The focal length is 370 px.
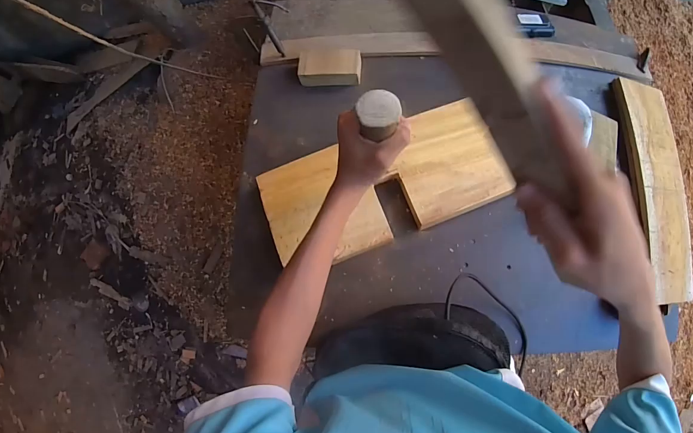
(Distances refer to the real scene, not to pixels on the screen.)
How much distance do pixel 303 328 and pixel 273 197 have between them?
22.4 centimetres

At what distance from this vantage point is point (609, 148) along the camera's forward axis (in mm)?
484

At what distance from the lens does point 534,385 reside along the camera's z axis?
43.94 inches

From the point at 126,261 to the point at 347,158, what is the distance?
4.443ft

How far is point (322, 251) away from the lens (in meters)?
0.380

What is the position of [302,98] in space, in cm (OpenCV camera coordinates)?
(-7.6, -20.2, 60.4)

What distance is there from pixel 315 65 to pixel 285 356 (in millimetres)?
448

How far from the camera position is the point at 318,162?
21.00 inches

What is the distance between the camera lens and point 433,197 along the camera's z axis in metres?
0.508

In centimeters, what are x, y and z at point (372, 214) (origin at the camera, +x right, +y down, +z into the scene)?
(3.6, -0.2, 51.1)

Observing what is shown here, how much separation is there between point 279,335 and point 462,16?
0.314 meters

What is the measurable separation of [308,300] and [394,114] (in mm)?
201

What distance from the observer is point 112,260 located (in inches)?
52.80

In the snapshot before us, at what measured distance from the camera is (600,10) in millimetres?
609

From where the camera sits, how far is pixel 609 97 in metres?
0.547

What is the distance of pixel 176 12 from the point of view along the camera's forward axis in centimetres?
115.8

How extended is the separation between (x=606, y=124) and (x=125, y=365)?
5.836ft

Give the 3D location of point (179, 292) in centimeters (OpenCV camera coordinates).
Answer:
(-64.4, 28.4, 128.9)
